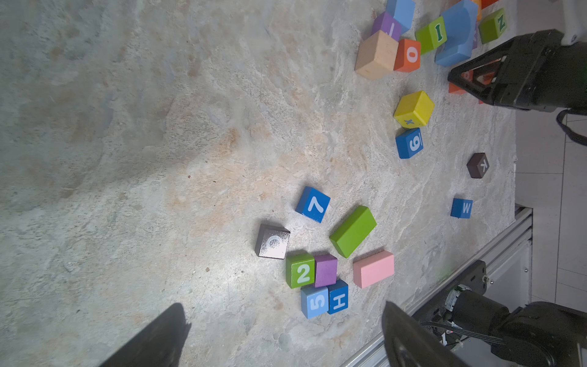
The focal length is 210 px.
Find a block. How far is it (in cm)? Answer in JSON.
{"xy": [359, 224], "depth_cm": 25.1}
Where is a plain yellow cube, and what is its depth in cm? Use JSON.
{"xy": [414, 109], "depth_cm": 24.7}
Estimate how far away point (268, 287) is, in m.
0.23
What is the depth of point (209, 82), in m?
0.18
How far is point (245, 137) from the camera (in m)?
0.20
